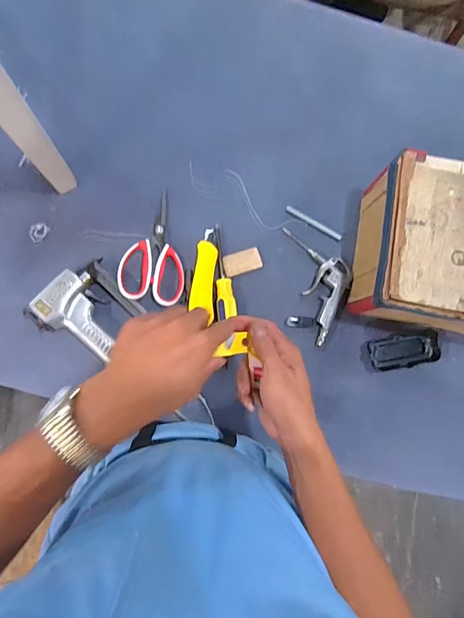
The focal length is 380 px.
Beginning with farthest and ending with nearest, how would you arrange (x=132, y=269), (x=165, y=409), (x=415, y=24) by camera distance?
(x=415, y=24) → (x=132, y=269) → (x=165, y=409)

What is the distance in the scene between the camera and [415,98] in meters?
0.687

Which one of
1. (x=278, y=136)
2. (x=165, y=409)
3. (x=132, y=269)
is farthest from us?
(x=278, y=136)

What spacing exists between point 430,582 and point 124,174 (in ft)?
5.269

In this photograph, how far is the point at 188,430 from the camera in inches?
20.54

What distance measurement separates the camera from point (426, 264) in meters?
0.517

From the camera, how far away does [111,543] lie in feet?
0.828

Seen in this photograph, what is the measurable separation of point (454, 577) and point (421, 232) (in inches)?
61.23

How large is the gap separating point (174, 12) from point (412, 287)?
69.9 cm

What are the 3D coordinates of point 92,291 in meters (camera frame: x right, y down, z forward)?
(-0.214, -0.026, 0.579)

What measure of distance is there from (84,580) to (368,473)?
0.502 meters

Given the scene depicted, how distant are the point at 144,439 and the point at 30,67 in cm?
61.7

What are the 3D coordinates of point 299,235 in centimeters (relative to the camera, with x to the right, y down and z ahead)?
(11.0, -12.0, 63.2)

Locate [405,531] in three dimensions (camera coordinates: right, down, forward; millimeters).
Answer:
(609, 782, 1338)

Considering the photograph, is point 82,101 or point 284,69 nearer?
point 82,101

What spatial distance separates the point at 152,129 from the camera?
654mm

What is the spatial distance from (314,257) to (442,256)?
18.1 cm

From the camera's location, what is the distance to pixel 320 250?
2.070ft

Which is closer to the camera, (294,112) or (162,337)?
(162,337)

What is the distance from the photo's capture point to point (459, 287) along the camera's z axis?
1.706ft

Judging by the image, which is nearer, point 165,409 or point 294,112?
point 165,409

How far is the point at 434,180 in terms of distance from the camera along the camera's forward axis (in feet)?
1.734

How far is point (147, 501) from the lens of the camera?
1.018ft
